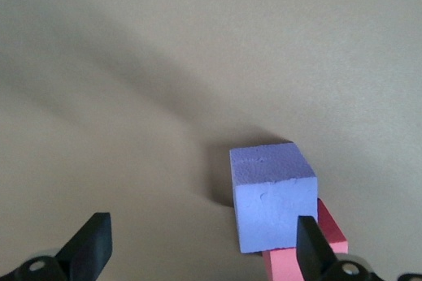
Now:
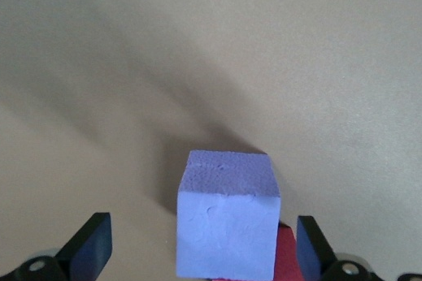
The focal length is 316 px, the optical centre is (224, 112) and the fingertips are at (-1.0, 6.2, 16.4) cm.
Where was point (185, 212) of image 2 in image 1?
[243, 201]
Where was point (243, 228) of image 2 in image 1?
[290, 206]
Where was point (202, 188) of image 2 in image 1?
[254, 180]
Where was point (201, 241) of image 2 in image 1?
[258, 222]
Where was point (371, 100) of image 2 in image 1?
[373, 84]
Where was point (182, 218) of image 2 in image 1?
[241, 206]
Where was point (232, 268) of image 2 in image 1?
[285, 238]
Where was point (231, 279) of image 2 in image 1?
[285, 247]
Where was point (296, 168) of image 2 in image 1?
[318, 149]
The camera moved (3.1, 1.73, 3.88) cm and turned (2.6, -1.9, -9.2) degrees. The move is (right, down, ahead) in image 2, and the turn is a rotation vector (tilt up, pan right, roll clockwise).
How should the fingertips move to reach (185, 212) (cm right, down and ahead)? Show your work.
Match in image 1: (243, 201)
Lens distortion: small
With the camera's turn undone = (243, 201) rotated by (-2.6, 1.9, 9.2) degrees = (238, 220)
Disparity in x = 238 − 185 = 53 px
Pixels from centre = 238 − 224 = 14 px
Depth = (focal length × move right − pixels from centre × move ahead) ÷ disparity = (316 × 3.1 − 14 × 3.88) ÷ 53 = (979.6 − 54.32) ÷ 53 = 925.28 ÷ 53 = 17.5 cm
Right of the camera = (x − centre x) × depth ÷ focal length = (185 − 224) × 17.5 ÷ 316 = -2.2 cm
Down from the camera = (y − centre y) × depth ÷ focal length = (212 − 112) × 17.5 ÷ 316 = 5.5 cm
Offset = (right, down, depth) − fingertips = (-2.2, 5.5, 17.5) − (-1.0, 6.2, 16.4) = (-1.2, -0.7, 1.1) cm
Would closing now pinch that exact spot? maybe
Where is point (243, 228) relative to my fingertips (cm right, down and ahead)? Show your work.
Match in image 1: (290, 206)
Lens distortion: small
With the camera's turn undone = (290, 206) rotated by (-2.6, 1.9, 9.2) degrees = (285, 233)
Disparity in x = 285 − 243 = 42 px
Pixels from centre = 285 − 224 = 61 px
Depth = (focal length × move right − pixels from centre × move ahead) ÷ disparity = (316 × 3.1 − 61 × 3.88) ÷ 42 = (979.6 − 236.68) ÷ 42 = 742.92 ÷ 42 = 17.7 cm
Right of the camera = (x − centre x) × depth ÷ focal length = (243 − 224) × 17.7 ÷ 316 = 1.1 cm
Down from the camera = (y − centre y) × depth ÷ focal length = (228 − 112) × 17.7 ÷ 316 = 6.5 cm
Offset = (right, down, depth) − fingertips = (1.1, 6.5, 17.7) − (-1.0, 6.2, 16.4) = (2.1, 0.3, 1.3) cm
Would closing now pinch that exact spot? maybe
